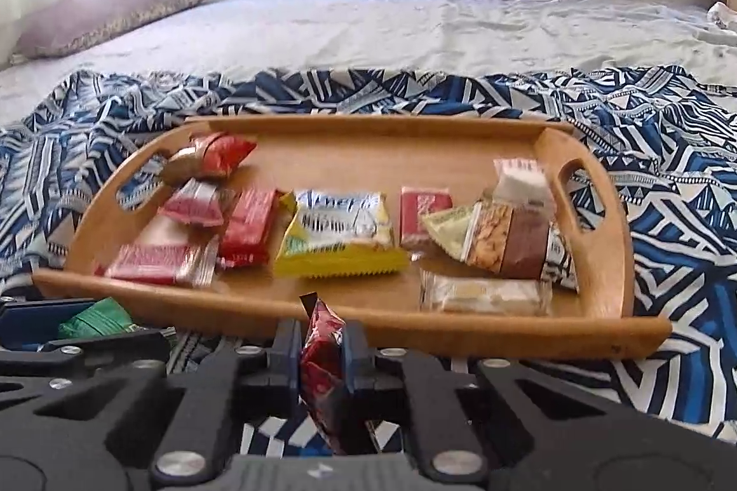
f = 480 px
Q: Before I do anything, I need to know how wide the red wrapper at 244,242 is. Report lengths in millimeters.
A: It's about 28 millimeters across.
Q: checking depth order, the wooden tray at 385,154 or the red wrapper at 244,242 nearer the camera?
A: Closer: the red wrapper
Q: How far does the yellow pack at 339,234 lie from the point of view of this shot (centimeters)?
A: The camera is 28.4 centimeters from the yellow pack at 339,234.
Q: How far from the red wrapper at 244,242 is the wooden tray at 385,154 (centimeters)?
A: I'd say 16.6 centimeters.
